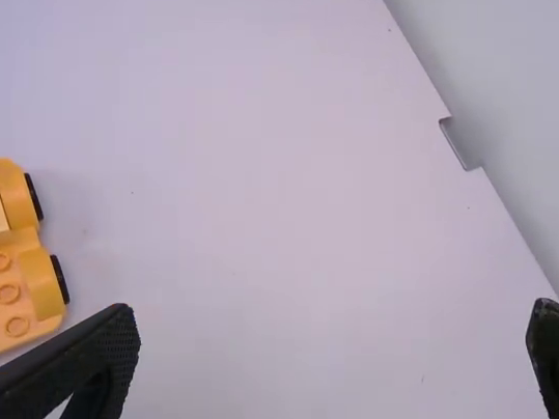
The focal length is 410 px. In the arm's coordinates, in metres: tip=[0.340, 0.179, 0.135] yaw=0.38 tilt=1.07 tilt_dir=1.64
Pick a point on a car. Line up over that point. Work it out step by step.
Car: pixel (22, 301)
Spot straight below the gripper: (181, 378)
Gap right in the picture ~ -0.082 m
Gap up in the picture ~ 0.029 m
Picture right, in the arm's axes = (cos(yaw), sin(yaw)) = (cos(0.38), sin(0.38)) = (0.929, 0.371)
Picture up, in the arm's axes = (-sin(yaw), cos(yaw)) = (-0.371, 0.929)
Move = gap right * picture right + gap up * picture up = -0.082 * (0.929, 0.371) + 0.029 * (-0.371, 0.929) = (-0.087, -0.003) m
New position = tip + move = (0.340, 0.179) + (-0.087, -0.003) = (0.253, 0.176) m
Distance to move = sqrt((-0.087)**2 + (-0.003)**2) = 0.087 m
Lined up before the move (within 0.02 m)? 0.087 >= 0.02, so no
